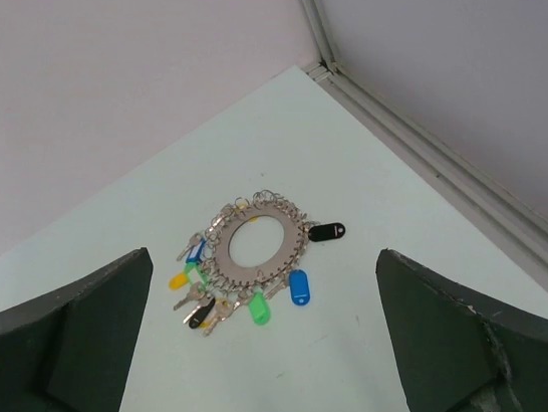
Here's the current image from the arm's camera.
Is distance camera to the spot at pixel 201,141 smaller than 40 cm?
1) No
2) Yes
1)
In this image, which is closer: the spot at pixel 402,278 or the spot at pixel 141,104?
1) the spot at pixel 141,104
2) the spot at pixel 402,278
2)
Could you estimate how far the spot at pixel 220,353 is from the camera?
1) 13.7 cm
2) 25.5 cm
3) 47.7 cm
3)
